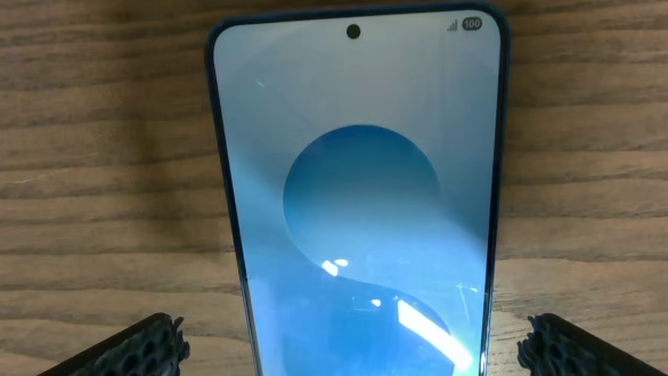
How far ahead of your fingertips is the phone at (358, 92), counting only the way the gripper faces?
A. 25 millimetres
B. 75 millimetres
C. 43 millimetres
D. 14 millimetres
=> A
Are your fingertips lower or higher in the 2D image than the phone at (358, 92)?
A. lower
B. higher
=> A
